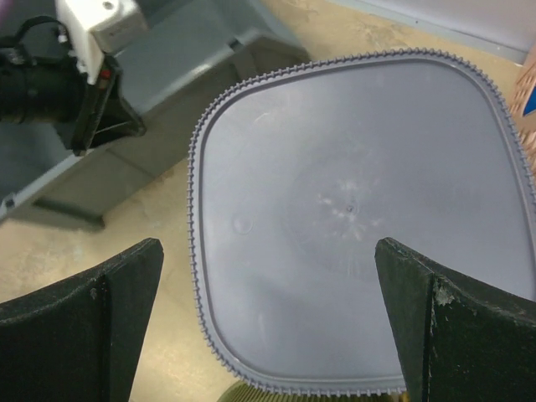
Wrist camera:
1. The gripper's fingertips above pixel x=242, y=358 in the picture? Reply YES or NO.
YES
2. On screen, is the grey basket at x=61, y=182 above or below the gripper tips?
above
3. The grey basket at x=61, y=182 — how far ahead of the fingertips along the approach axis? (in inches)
8.2 inches
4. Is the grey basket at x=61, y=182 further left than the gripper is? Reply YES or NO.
YES
